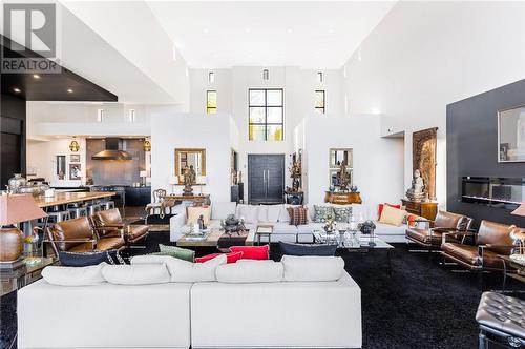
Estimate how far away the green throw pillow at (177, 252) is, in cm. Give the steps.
Edge pixels: (158, 248), (195, 256)
True size ≈ 36.0 cm
Size in the image = sqrt((195 - 158)^2 + (256 - 248)^2) = 38 px
Focal length ≈ 290 px
Distance from the camera = focal length * true size / size in the image = 290 * 36.0 / 38 = 274.7 cm
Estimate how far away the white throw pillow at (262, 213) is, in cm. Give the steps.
Edge pixels: (262, 205), (262, 222)
True size ≈ 37.2 cm
Size in the image = 222 - 205 = 17 px
Distance from the camera = focal length * true size / size in the image = 290 * 37.2 / 17 = 634.6 cm
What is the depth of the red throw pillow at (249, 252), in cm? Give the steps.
Edge pixels: (229, 252), (269, 250)
True size ≈ 39.4 cm
Size in the image = sqrt((269 - 229)^2 + (252 - 250)^2) = 40 px
Distance from the camera = focal length * true size / size in the image = 290 * 39.4 / 40 = 285.6 cm
